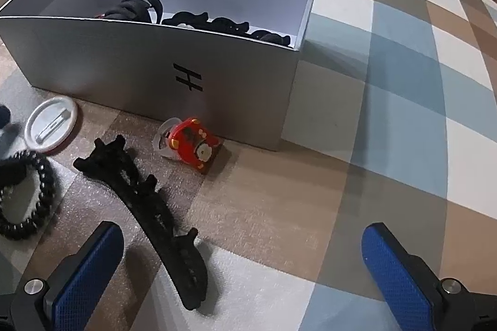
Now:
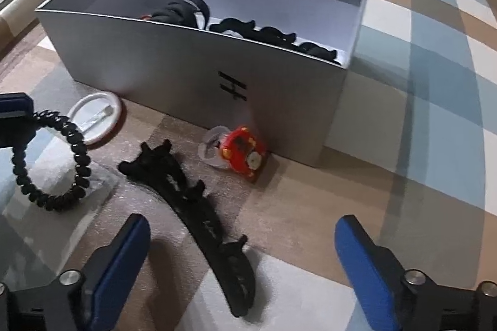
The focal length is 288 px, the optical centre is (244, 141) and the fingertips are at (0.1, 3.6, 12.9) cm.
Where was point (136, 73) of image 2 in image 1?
[91, 72]
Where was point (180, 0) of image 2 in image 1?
out of view
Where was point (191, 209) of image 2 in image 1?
[142, 203]
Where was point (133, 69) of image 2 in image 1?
[88, 68]
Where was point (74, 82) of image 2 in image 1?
[31, 88]
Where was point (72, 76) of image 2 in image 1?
[29, 82]
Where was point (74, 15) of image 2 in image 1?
[29, 20]
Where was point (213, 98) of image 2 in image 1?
[168, 91]
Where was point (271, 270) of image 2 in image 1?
[222, 262]
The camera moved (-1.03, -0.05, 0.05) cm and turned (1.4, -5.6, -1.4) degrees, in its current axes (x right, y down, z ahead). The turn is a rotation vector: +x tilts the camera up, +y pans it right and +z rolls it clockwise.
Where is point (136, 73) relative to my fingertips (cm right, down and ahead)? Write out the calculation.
Same point in image 1: (91, 72)
Lens distortion: too large to triangulate
Depth ≈ 13.8 cm
Right of the camera ≈ -5.6 cm
Down from the camera ≈ -3.5 cm
From the fingertips = (right, down, depth) − fingertips = (-5.6, -3.5, 13.8) − (0.1, 3.6, 12.9) = (-5.7, -7.1, 0.9) cm
Between the fingers? no
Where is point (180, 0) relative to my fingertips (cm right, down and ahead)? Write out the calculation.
Same point in image 1: out of view, so can't triangulate
Depth ≈ 14.9 cm
Right of the camera ≈ -3.7 cm
Down from the camera ≈ -8.1 cm
From the fingertips = (right, down, depth) − fingertips = (-3.7, -8.1, 14.9) − (0.1, 3.6, 12.9) = (-3.8, -11.7, 2.0) cm
Between the fingers? no
